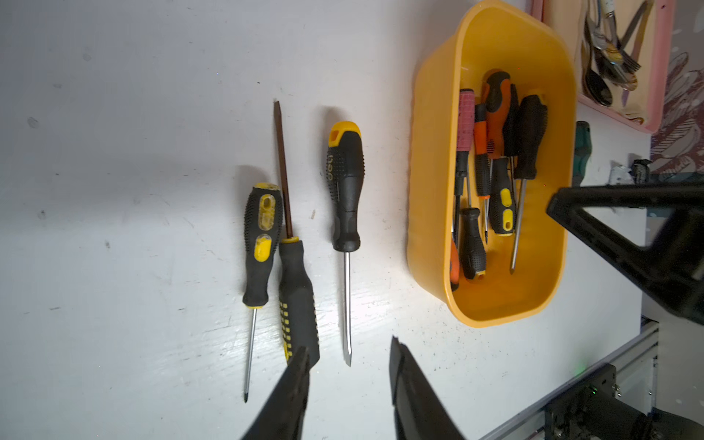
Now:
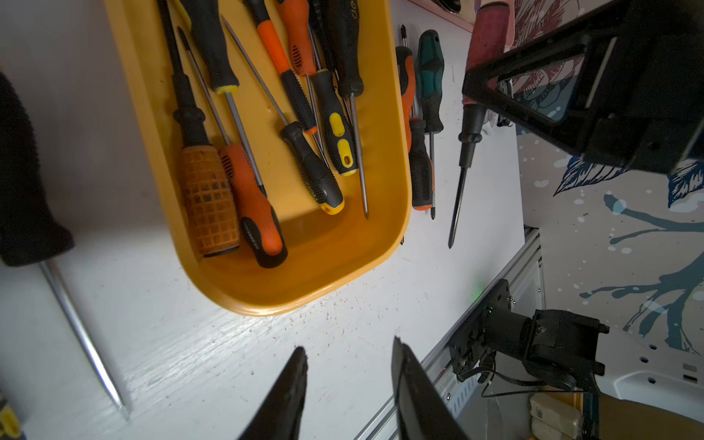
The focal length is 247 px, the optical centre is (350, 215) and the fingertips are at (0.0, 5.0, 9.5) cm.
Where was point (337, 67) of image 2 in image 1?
[518, 155]
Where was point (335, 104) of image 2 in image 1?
[508, 182]
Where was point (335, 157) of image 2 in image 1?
[498, 220]
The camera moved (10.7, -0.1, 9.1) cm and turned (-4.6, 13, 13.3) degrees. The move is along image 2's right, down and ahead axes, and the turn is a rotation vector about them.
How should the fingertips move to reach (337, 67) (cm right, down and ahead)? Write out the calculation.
In image 1: (518, 155)
Lens distortion: small
With the camera's turn undone = (518, 155) rotated by (4.6, -13, -13.3) degrees = (431, 113)
Disparity in x = 431 - 337 = 94 px
Pixels from centre = 431 - 350 = 81 px
Depth = (focal length * move right - pixels from centre * move ahead) / disparity = (247 * 10.7 - 81 * 9.1) / 94 = (2642.9 - 737.1) / 94 = 1905.8 / 94 = 20.3 cm
Right of the camera ≈ -1.0 cm
Down from the camera ≈ -11.4 cm
From the fingertips = (right, down, depth) - fingertips = (-1.0, -11.4, 20.3) - (0.0, 5.0, 9.5) = (-1.0, -16.4, 10.8) cm
Between the fingers? no
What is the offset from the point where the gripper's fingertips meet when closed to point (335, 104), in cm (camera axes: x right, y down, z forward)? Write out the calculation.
In image 1: (508, 182)
Lens distortion: small
With the camera's turn undone = (508, 182) rotated by (4.6, -13, -13.3) degrees = (428, 140)
Disparity in x = 428 - 335 = 93 px
Pixels from centre = 428 - 350 = 78 px
Depth = (focal length * move right - pixels from centre * move ahead) / disparity = (247 * 10.7 - 78 * 9.1) / 93 = (2642.9 - 709.8) / 93 = 1933.1 / 93 = 20.8 cm
Right of the camera ≈ -1.2 cm
Down from the camera ≈ -8.8 cm
From the fingertips = (right, down, depth) - fingertips = (-1.2, -8.8, 20.8) - (0.0, 5.0, 9.5) = (-1.2, -13.8, 11.3) cm
Between the fingers? no
